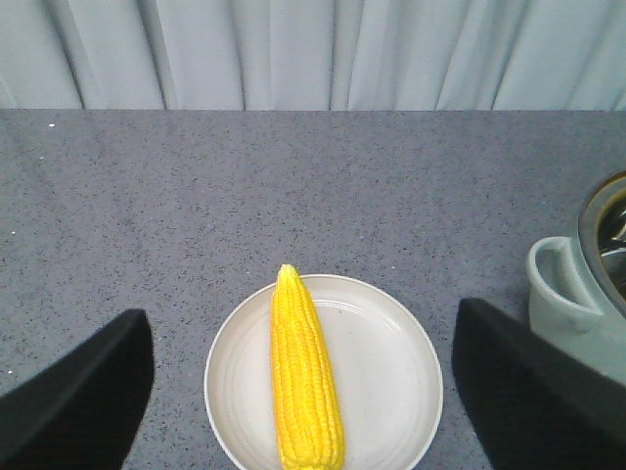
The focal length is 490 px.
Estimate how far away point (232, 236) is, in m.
0.547
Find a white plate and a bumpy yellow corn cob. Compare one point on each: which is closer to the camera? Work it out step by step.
White plate: at (383, 356), depth ≈ 43.2 cm
Bumpy yellow corn cob: at (309, 428), depth ≈ 35.4 cm
Comparison: 35.4 < 43.2
Answer: bumpy yellow corn cob
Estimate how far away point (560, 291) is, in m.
0.373
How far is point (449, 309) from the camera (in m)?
0.473
